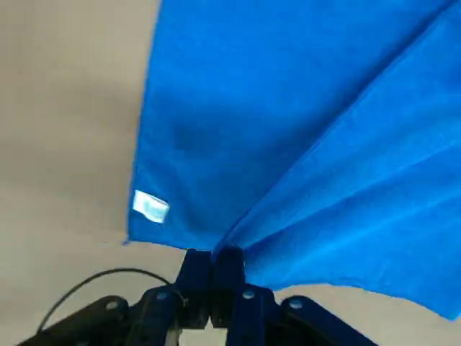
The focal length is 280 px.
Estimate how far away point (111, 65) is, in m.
0.228
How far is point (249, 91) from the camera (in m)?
0.230
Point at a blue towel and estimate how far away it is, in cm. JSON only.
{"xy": [300, 135], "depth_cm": 24.3}
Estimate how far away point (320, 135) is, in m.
0.242
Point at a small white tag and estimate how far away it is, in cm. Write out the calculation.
Location: (154, 208)
Opposite edges: (133, 199), (165, 214)
Span in pixels = √((165 - 133)² + (214 - 199)²) = 35 px
Actual span ≈ 3.4 cm
Depth = focal length × actual span / span in pixels = 280 × 3.4 / 35 = 27.2 cm
